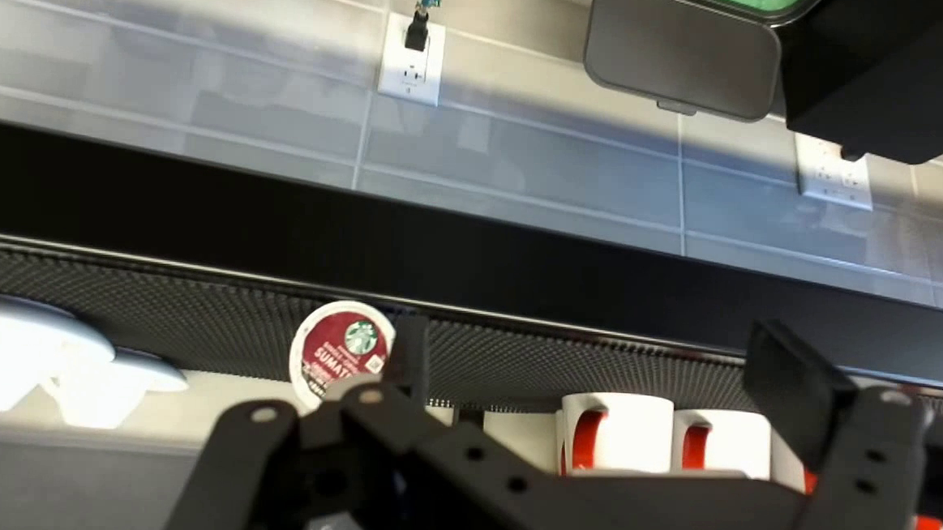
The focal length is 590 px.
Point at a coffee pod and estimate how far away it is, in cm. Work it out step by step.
Location: (336, 346)
Opposite edges: (289, 369), (389, 322)
Size in pixels = √((389 − 289)² + (369 − 322)²) = 110 px
True size ≈ 4.8 cm
Distance from the camera = focal length × true size ÷ size in pixels = 590 × 4.8 ÷ 110 = 25.7 cm
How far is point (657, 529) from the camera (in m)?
0.084
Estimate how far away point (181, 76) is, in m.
0.602
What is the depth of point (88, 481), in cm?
49.3
